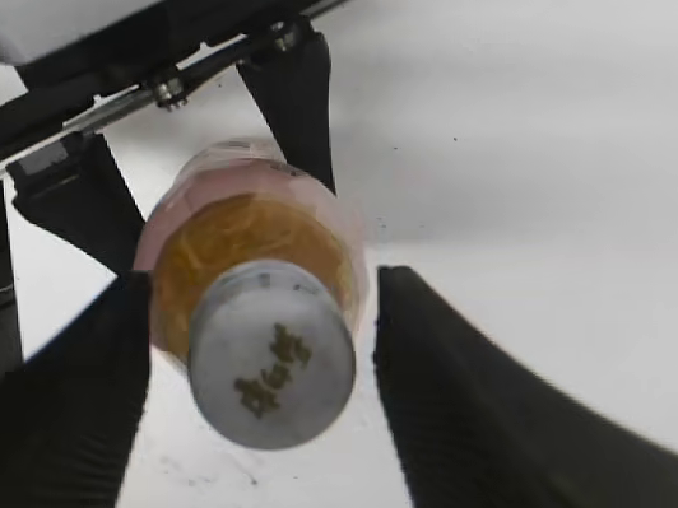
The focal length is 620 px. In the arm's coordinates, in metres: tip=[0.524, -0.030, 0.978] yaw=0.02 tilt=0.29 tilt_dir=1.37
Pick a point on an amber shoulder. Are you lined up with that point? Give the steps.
Amber shoulder: at (232, 241)
Going straight down, the gripper lands at: (267, 316)
Error right in the image ≈ -0.006 m
Error up in the image ≈ 0.009 m
Image right, in the arm's axes = (cos(yaw), sin(yaw)) = (cos(0.02), sin(0.02)) = (1.000, 0.020)
Image up, in the arm's axes = (-sin(yaw), cos(yaw)) = (-0.020, 1.000)
Move = error right · image right + error up · image up = -0.006 · (1.000, 0.020) + 0.009 · (-0.020, 1.000) = (-0.006, 0.009) m
Target = tip + move = (0.524, -0.030) + (-0.006, 0.009) = (0.518, -0.021) m
Length of the move = √((-0.006)² + 0.009²) = 0.011 m
Lined up (within 0.02 m)? 0.011 < 0.02, so yes
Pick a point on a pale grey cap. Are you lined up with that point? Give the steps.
Pale grey cap: at (270, 355)
Going straight down, the gripper lands at: (267, 316)
Error right in the image ≈ -0.001 m
Error up in the image ≈ -0.002 m
Image right, in the arm's axes = (cos(yaw), sin(yaw)) = (cos(0.02), sin(0.02)) = (1.000, 0.020)
Image up, in the arm's axes = (-sin(yaw), cos(yaw)) = (-0.020, 1.000)
Move = error right · image right + error up · image up = -0.001 · (1.000, 0.020) + (-0.002) · (-0.020, 1.000) = (-0.001, -0.002) m
Target = tip + move = (0.524, -0.030) + (-0.001, -0.002) = (0.523, -0.032) m
Length of the move = √((-0.001)² + (-0.002)²) = 0.002 m
Lined up (within 0.02 m)? 0.002 < 0.02, so yes
